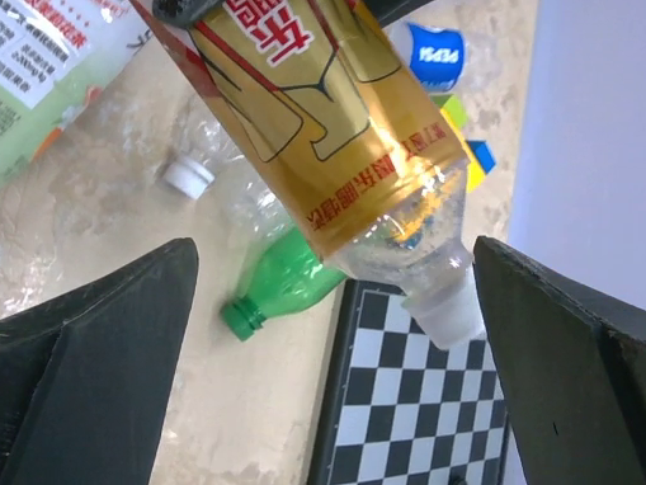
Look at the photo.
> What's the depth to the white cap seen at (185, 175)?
0.352 metres
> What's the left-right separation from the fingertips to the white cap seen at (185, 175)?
0.107 metres left
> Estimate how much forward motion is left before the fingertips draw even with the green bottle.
0.112 metres
